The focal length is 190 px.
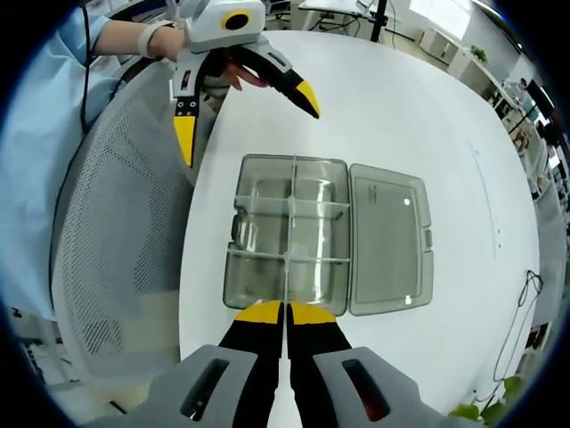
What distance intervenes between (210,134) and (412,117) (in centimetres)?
38.7

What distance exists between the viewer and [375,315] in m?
0.191

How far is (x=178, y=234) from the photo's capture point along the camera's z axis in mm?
265

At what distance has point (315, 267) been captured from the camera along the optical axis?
20.9cm

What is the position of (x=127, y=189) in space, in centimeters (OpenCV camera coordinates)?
(-21.1, -3.9, 18.5)

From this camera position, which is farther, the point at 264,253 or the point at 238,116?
the point at 238,116

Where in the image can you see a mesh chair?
(117, 232)

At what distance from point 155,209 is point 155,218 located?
0.56 inches

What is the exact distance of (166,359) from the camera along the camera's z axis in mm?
168

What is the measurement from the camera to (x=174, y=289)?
0.808ft

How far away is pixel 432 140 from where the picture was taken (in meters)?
0.261

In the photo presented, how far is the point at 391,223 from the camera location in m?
0.195

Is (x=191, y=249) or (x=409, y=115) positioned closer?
(x=191, y=249)

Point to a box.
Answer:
(245,232)

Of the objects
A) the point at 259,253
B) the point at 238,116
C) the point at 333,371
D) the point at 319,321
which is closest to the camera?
the point at 333,371

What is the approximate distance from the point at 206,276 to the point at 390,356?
26.4 centimetres

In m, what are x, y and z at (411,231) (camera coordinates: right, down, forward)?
(0.153, 0.016, 0.192)

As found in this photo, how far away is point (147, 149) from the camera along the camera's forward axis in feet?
0.680

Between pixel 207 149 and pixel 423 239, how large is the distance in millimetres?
328
